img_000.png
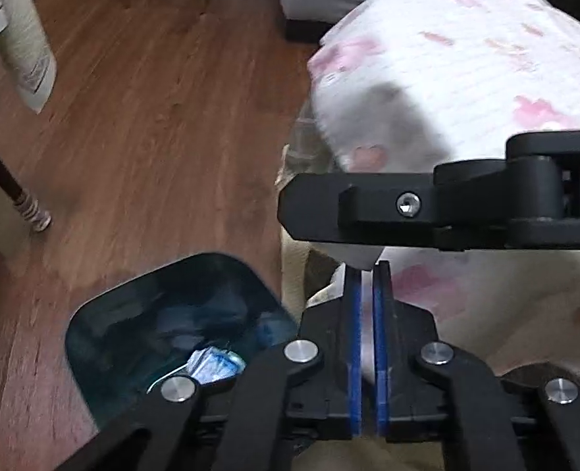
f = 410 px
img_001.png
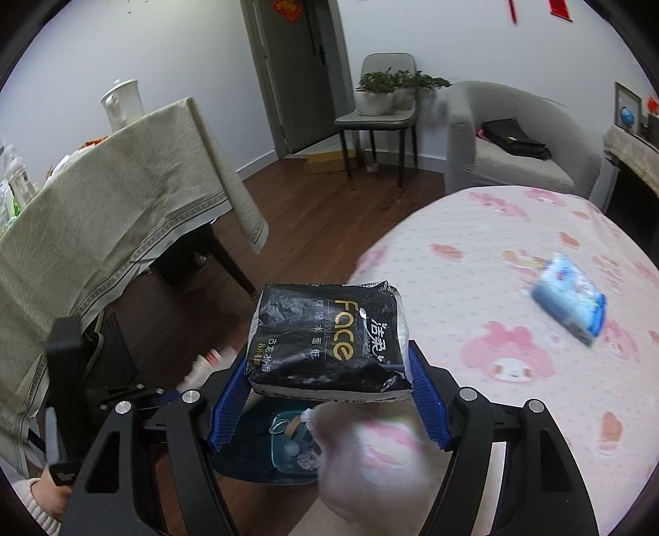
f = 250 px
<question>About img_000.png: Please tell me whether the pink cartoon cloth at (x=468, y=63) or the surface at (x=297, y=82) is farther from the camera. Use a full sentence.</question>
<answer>Comparing the pink cartoon cloth at (x=468, y=63) with the surface at (x=297, y=82), the object at greater depth is the surface at (x=297, y=82).</answer>
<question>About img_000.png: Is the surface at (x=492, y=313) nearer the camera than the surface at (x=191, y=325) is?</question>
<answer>yes</answer>
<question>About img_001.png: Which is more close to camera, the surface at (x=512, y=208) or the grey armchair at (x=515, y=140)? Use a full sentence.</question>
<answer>Comparing the surface at (x=512, y=208) with the grey armchair at (x=515, y=140), the nearer to the camera is the surface at (x=512, y=208).</answer>
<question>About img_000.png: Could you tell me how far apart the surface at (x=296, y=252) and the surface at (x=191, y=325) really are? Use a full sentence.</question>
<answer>The 3D distance between the surface at (x=296, y=252) and the surface at (x=191, y=325) comes to 0.280 meters.</answer>
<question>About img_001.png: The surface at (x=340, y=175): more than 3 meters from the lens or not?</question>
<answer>no</answer>
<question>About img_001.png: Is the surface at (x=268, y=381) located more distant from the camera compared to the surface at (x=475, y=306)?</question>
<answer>no</answer>
